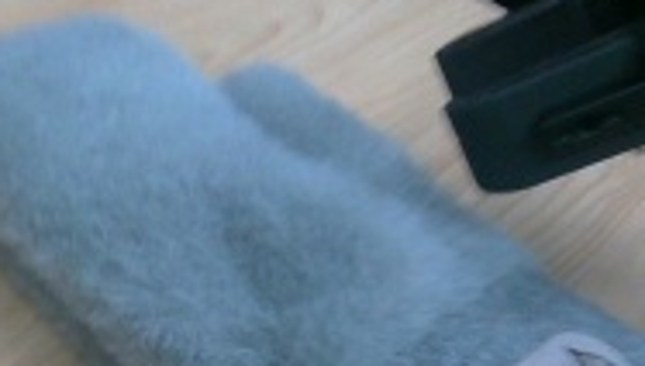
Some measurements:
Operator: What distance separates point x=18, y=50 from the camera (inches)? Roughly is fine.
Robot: 8
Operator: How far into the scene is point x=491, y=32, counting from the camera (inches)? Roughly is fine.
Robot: 8
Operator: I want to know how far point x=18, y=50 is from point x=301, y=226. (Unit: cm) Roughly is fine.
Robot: 9
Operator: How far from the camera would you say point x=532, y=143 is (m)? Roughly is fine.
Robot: 0.17
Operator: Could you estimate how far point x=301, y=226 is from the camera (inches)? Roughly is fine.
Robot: 7
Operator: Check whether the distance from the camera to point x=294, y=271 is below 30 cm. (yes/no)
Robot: yes
